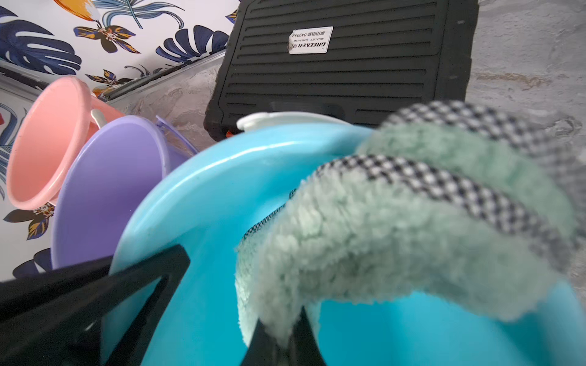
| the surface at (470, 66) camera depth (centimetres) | 22.8 |
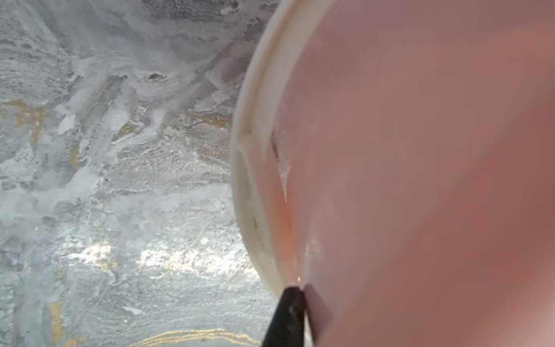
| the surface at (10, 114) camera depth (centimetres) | 18.6 |
